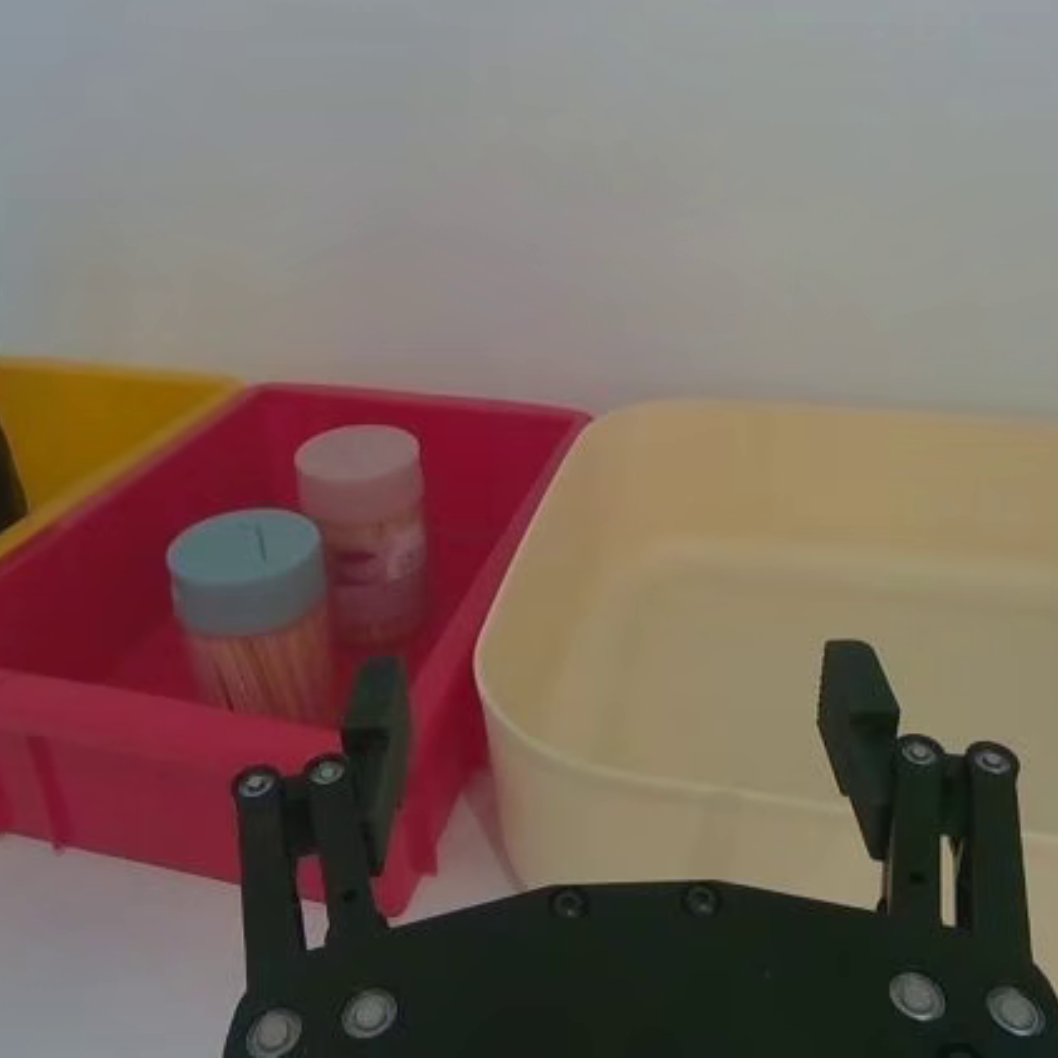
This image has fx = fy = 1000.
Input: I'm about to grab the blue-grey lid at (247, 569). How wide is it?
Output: about 4.7cm
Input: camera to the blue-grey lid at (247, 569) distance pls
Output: about 31.8cm
